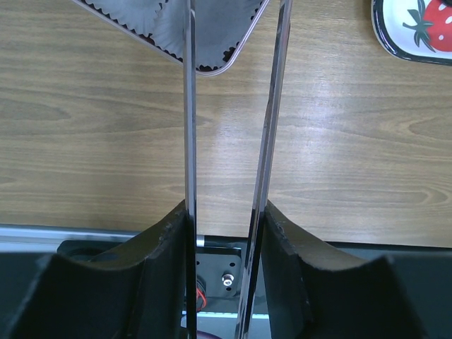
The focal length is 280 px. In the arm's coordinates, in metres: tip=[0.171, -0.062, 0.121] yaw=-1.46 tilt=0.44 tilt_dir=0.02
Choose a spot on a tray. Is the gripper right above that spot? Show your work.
Tray: pixel (413, 28)
Spot straight below the gripper: (221, 137)
Gap right in the picture ≈ 0.153 m
Gap up in the picture ≈ 0.088 m
Picture right, in the arm's axes = (cos(yaw), sin(yaw)) = (cos(-1.46), sin(-1.46)) = (0.111, -0.994)
Picture up, in the arm's axes = (-sin(yaw), cos(yaw)) = (0.994, 0.111)
Move = gap right × picture right + gap up × picture up = 0.153 × (0.111, -0.994) + 0.088 × (0.994, 0.111) = (0.104, -0.142) m
Goal = tip + move = (0.171, -0.062) + (0.104, -0.142) = (0.275, -0.204) m
Length of the move = √(0.104² + (-0.142)²) = 0.176 m
Lined up (within 0.02 m)? 0.176 ≥ 0.02, so no
